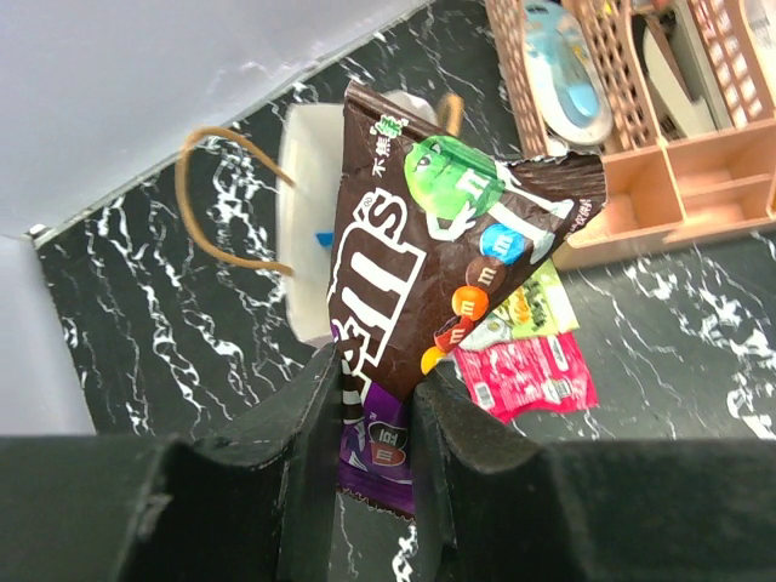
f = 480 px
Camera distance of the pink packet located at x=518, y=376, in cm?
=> Around 42.0 cm.
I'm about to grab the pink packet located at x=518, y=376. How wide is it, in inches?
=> Roughly 2.4 in.
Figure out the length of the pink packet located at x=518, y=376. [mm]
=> That's around 103 mm.
